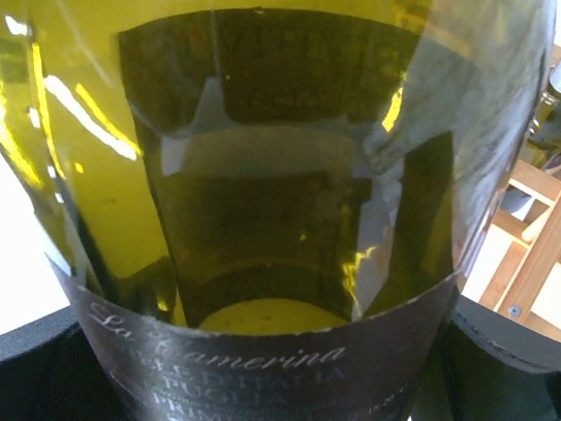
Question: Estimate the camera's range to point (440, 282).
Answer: Approximately 0.068m.

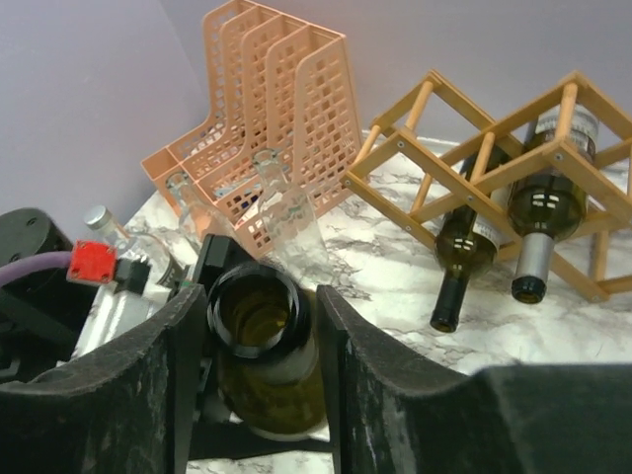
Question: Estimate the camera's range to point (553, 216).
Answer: Approximately 0.456m.

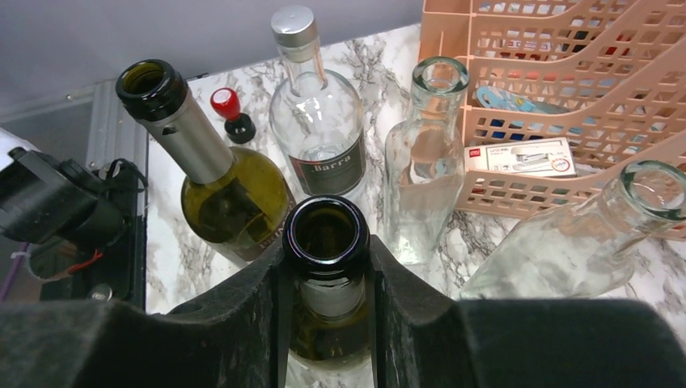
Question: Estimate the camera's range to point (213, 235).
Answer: Approximately 0.236m.

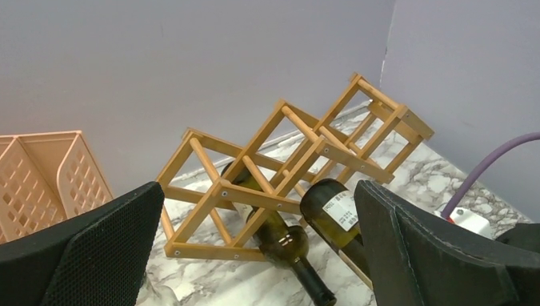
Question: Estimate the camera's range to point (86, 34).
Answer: Approximately 0.508m.

